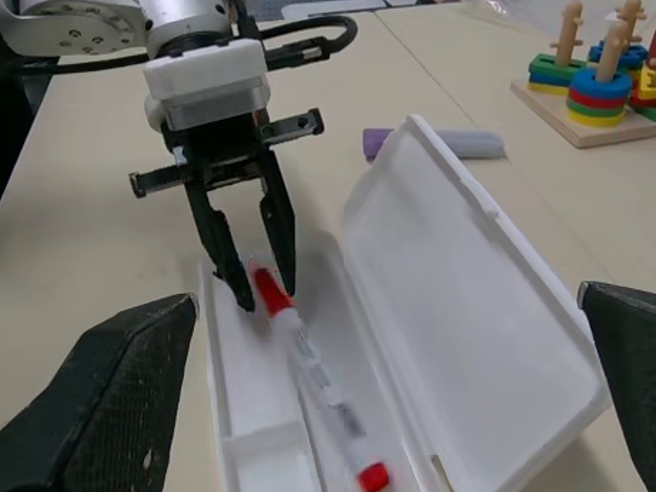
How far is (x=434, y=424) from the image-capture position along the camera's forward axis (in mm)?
245

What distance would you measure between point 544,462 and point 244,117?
0.21m

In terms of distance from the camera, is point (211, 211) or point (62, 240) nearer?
point (211, 211)

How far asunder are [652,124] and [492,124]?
0.13 meters

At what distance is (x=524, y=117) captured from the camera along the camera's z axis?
1.698 ft

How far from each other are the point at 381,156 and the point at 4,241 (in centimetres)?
26.4

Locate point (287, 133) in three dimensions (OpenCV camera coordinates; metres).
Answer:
(-0.021, -0.059, 0.298)

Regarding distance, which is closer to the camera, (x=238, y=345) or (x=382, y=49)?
(x=238, y=345)

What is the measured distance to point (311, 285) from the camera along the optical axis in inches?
13.06

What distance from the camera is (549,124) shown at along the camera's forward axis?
503 millimetres

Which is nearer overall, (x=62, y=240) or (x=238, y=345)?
(x=238, y=345)

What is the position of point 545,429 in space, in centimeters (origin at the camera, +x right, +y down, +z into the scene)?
(7.7, 6.5, 19.6)

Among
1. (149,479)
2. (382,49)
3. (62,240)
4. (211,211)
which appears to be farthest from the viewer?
(382,49)

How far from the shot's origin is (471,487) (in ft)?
0.71

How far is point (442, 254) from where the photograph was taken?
0.27 m

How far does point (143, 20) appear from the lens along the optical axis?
29.7 centimetres

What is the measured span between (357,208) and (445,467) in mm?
168

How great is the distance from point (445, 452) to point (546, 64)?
0.42m

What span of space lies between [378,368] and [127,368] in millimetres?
217

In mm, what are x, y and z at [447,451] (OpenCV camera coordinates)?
(50, 87, 234)

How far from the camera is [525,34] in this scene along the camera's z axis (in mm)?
682

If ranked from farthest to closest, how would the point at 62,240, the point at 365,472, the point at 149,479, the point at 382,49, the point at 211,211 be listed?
the point at 382,49 → the point at 62,240 → the point at 211,211 → the point at 365,472 → the point at 149,479

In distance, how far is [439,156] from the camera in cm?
27.9
